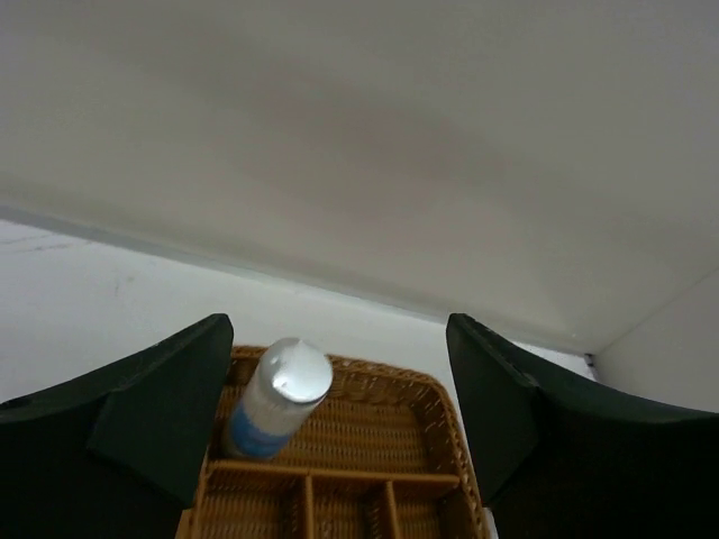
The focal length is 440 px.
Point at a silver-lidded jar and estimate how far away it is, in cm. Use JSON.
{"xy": [290, 382], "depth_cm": 33.5}
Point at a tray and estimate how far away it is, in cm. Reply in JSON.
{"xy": [357, 482], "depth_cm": 41.9}
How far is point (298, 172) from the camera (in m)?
0.53
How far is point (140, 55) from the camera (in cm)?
41.7
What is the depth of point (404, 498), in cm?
46.1
